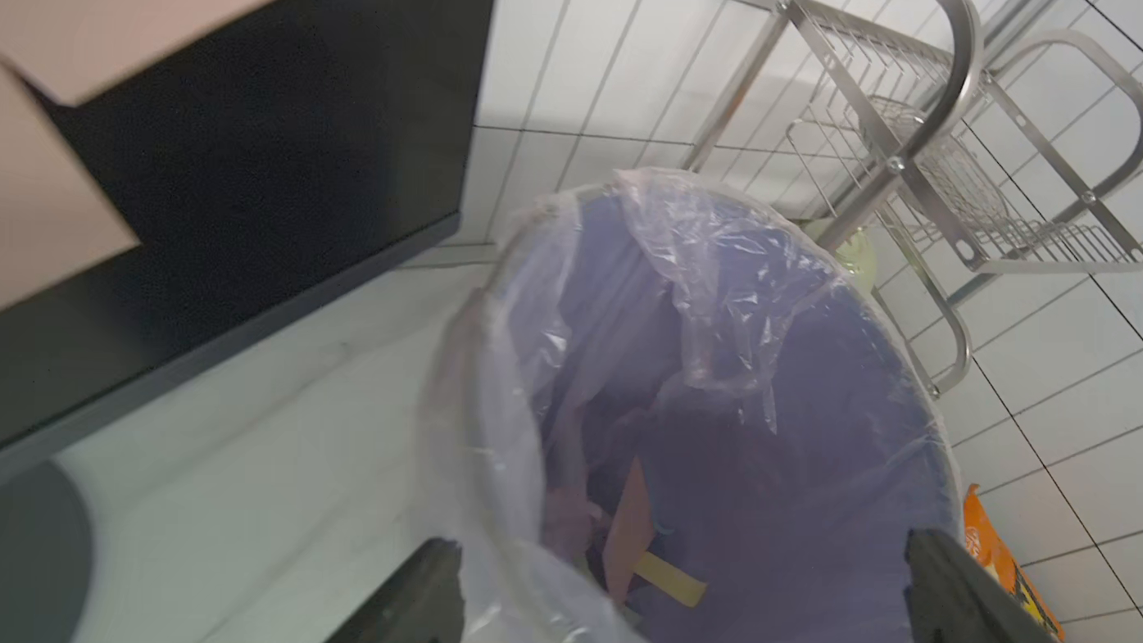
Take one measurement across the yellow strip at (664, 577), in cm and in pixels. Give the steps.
True size ~ 5.0 cm
Opposite edges: (637, 562), (701, 598)
Apparent size = sqrt((701 - 637)**2 + (598 - 562)**2) = 73 px
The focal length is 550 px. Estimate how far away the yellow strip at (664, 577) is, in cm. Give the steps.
Distance from the camera = focal length * true size / apparent size = 550 * 5.0 / 73 = 37.7 cm
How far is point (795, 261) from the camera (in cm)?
32.9
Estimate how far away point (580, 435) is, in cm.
38.4
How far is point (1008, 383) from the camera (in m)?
0.662
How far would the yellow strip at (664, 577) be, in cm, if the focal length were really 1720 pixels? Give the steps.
Distance from the camera = focal length * true size / apparent size = 1720 * 5.0 / 73 = 117.8 cm
